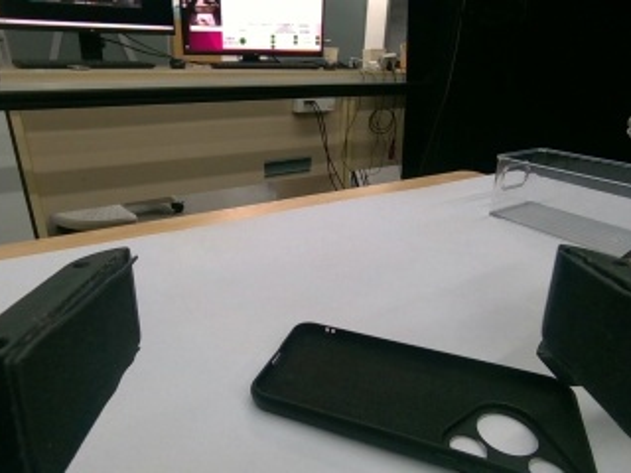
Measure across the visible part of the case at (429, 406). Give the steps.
True size ~ 17.2 cm
Endpoints: (263, 370), (588, 442)
Apparent size = sqrt((588 - 263)**2 + (442 - 370)**2) = 333 px
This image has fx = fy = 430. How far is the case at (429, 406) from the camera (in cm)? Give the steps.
Depth = focal length * true size / apparent size = 430 * 17.2 / 333 = 22.2 cm
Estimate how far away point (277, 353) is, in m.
0.264
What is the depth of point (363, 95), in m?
1.401
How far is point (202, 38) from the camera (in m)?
1.734
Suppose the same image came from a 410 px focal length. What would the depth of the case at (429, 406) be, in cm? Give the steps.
Depth = focal length * true size / apparent size = 410 * 17.2 / 333 = 21.2 cm
